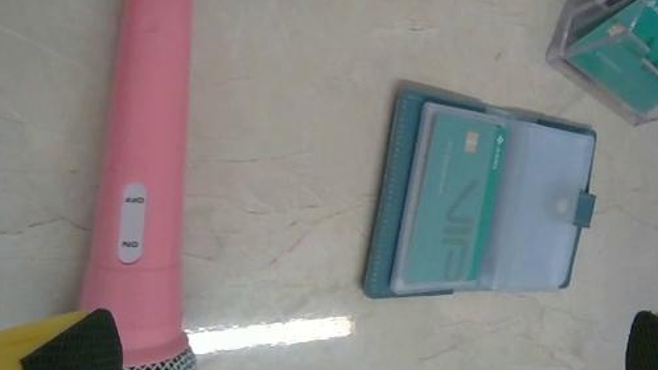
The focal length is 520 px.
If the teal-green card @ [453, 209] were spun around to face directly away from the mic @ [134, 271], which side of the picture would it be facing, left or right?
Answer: right
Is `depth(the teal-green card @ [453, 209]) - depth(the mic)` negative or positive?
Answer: positive
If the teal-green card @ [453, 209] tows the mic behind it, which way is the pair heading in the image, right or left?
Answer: right
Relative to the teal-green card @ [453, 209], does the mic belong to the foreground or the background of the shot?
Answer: the foreground
